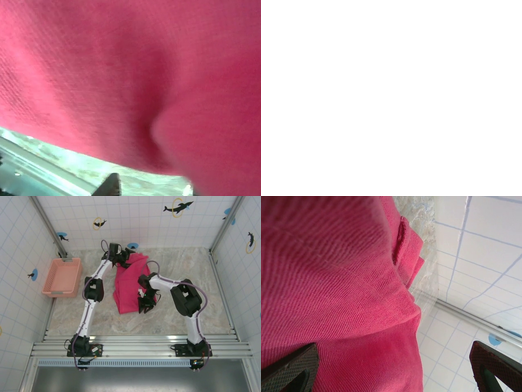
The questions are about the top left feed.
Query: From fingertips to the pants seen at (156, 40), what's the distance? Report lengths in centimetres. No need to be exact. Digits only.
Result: 6
